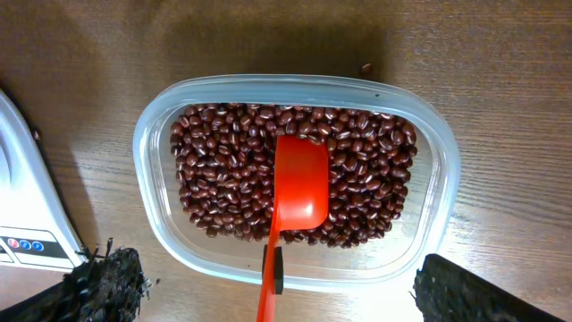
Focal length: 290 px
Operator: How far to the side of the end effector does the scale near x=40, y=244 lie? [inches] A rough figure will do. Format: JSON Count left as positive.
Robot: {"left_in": 9}
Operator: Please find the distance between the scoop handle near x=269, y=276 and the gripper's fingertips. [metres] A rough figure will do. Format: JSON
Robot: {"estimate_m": 0.02}
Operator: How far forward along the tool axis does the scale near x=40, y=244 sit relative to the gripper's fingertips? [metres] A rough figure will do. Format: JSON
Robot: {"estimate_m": 0.14}
